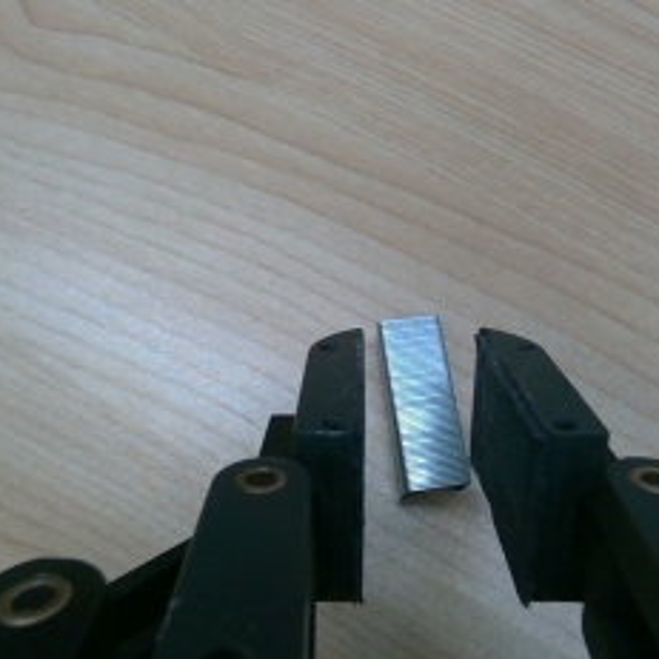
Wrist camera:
Query: The staple strip at (420, 409) — how long is it?
A: 3.1 centimetres
B: 2.0 centimetres
C: 1.3 centimetres
D: 4.9 centimetres
Result: A
